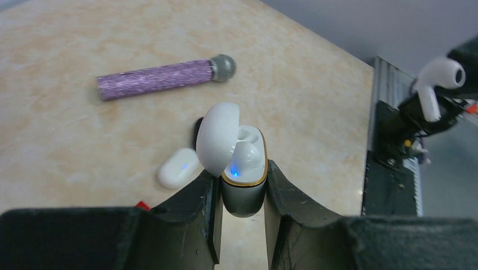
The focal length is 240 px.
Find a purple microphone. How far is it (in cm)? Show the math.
Pixel: (130, 84)
Endpoints: (98, 88), (235, 65)
Size in the image = √((235 − 98)² + (88 − 65)²) = 139 px
Real size ≈ 23.0 cm
Depth = focal length × real size ÷ size in the image = 240 × 23.0 ÷ 139 = 39.7 cm
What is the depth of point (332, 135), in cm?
50.8
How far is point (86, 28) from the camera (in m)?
0.444
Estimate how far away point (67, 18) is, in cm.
44.2
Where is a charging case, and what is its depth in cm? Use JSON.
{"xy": [221, 132], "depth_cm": 10.7}
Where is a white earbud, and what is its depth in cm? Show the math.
Pixel: (246, 160)
Endpoints: (242, 174), (251, 143)
Size in the image = √((251 − 242)² + (174 − 143)²) = 32 px
Real size ≈ 1.5 cm
Depth = focal length × real size ÷ size in the image = 240 × 1.5 ÷ 32 = 11.2 cm
